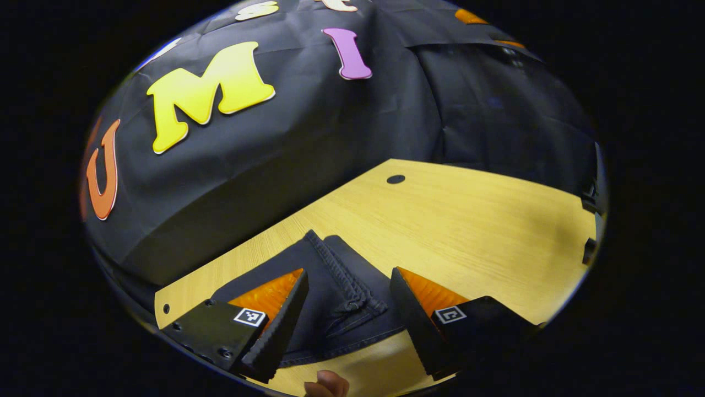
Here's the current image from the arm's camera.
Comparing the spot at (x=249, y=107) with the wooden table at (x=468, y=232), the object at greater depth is the spot at (x=249, y=107).
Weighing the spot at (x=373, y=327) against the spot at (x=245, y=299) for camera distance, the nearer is the spot at (x=245, y=299).
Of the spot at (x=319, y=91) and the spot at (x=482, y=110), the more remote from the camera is the spot at (x=482, y=110).
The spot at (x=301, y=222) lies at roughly 41 centimetres from the camera.
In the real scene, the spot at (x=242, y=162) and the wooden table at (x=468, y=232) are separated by 49 centimetres, point to point.
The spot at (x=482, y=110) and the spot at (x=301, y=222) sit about 84 centimetres from each other.
